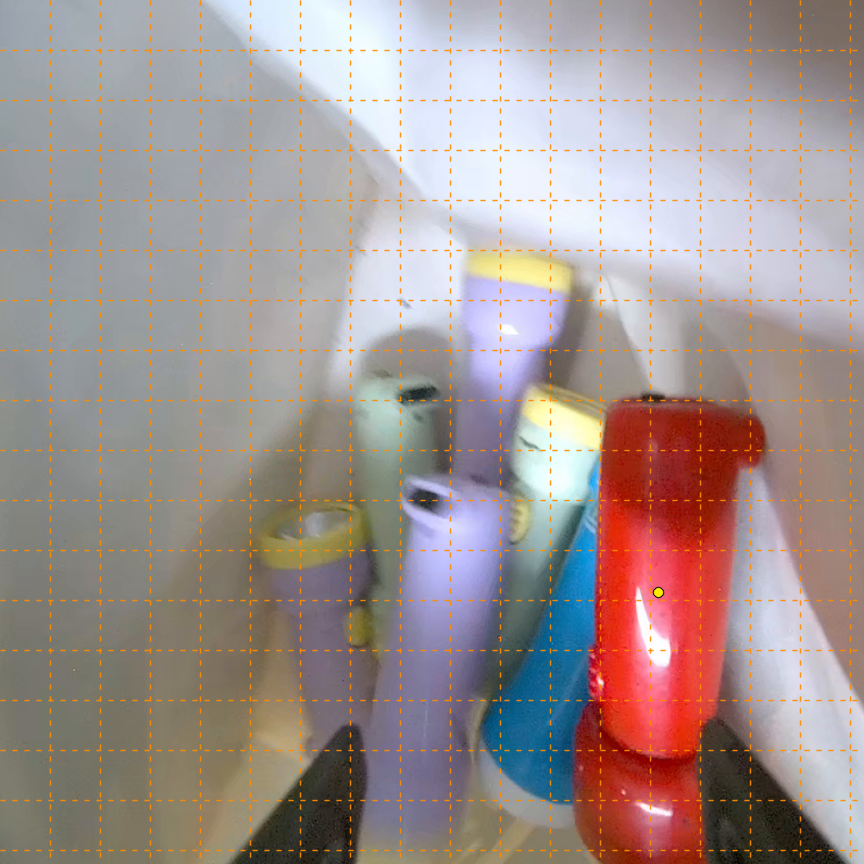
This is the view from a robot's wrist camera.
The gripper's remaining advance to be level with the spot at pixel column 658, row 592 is 0.041 meters.
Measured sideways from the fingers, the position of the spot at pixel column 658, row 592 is 0.035 meters right.
